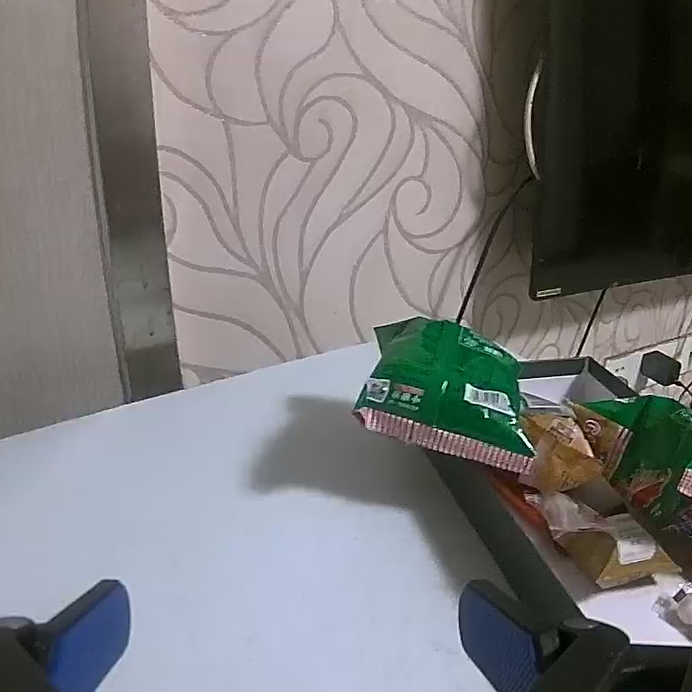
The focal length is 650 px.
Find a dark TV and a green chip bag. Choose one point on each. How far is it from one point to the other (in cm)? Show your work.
Dark TV: pixel (678, 98), depth ≈ 71.6 cm
Green chip bag: pixel (443, 389), depth ≈ 36.1 cm
Difference in the image plane ≈ 64.0 cm
Depth difference = 71.6 − 36.1 = 35.5 cm
Total distance = √(difference in the image plane² + depth difference²) = √(64.0² + 35.5²) = 73.2 cm
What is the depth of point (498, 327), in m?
0.865
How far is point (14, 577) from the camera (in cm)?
35.2
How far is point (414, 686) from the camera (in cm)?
28.4
